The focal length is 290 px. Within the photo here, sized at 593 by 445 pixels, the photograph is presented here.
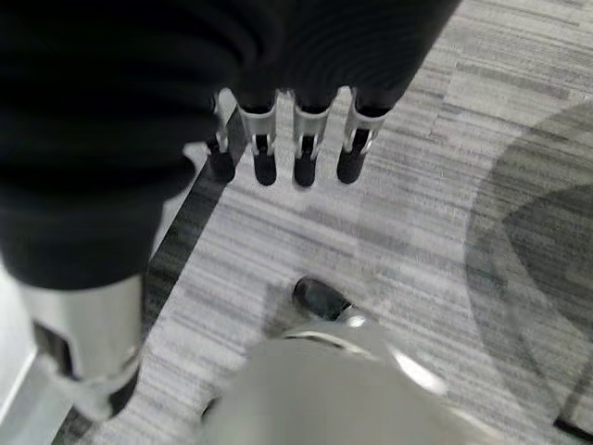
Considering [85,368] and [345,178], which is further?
[345,178]

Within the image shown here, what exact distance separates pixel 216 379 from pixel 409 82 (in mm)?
603

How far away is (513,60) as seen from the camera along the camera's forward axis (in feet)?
2.057

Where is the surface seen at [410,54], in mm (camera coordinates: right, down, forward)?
(32, -45, 73)

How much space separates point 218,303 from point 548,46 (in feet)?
2.955

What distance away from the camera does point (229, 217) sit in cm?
64.1

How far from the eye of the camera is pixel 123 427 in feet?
1.901

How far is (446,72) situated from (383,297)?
20.31 inches

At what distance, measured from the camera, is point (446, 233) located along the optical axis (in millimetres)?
576

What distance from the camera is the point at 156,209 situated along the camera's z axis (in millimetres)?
65

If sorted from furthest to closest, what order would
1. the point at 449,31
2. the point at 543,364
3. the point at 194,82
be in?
the point at 449,31 → the point at 543,364 → the point at 194,82

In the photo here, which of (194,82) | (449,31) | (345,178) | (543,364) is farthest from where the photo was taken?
(449,31)

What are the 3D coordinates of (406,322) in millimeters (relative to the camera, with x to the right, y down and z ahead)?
(231, 160, 547)

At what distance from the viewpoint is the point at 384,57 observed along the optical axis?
0.073m

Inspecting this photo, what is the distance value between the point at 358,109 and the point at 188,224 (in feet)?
1.904

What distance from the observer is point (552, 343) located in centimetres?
51.1

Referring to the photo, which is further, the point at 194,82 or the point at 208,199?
the point at 208,199

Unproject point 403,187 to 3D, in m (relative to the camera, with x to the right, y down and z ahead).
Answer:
(0.251, -0.101, 0.608)

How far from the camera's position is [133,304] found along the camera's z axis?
7.4cm

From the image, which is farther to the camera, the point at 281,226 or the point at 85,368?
the point at 281,226

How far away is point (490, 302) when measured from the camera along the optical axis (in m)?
0.539

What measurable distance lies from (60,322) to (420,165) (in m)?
0.665

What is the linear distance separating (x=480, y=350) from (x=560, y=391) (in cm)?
14.0
